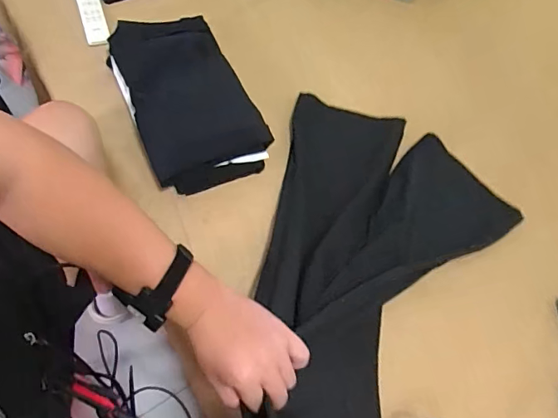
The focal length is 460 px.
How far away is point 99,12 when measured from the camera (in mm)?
839

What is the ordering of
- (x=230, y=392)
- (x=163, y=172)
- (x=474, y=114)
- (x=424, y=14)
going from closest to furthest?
(x=230, y=392) → (x=163, y=172) → (x=474, y=114) → (x=424, y=14)

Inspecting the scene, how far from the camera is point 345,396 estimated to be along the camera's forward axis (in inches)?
24.19

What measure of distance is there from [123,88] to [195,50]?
0.143m

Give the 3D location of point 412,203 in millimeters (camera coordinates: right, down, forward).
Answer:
(210, -10, 769)

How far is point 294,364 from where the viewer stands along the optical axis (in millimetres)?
499

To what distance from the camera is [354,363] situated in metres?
0.642

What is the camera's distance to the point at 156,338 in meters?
1.036

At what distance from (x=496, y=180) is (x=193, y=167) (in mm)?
515

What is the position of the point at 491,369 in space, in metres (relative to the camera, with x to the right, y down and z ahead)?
(0.293, 0.224, 0.699)

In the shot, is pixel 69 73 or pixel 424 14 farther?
pixel 424 14

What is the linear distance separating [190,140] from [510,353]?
0.556 m

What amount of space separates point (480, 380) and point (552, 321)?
0.148 metres

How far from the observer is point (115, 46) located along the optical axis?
0.768 metres

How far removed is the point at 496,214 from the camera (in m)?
0.795

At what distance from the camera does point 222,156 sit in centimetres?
71.3

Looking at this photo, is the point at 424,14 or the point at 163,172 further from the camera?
the point at 424,14

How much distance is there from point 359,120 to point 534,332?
42.5 cm

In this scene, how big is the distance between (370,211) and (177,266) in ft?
1.235

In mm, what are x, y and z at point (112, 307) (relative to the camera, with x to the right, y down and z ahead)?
(-361, 213, 973)

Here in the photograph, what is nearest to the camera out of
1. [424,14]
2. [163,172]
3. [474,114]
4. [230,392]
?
[230,392]

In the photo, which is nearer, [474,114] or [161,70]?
[161,70]

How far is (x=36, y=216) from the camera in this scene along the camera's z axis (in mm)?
406
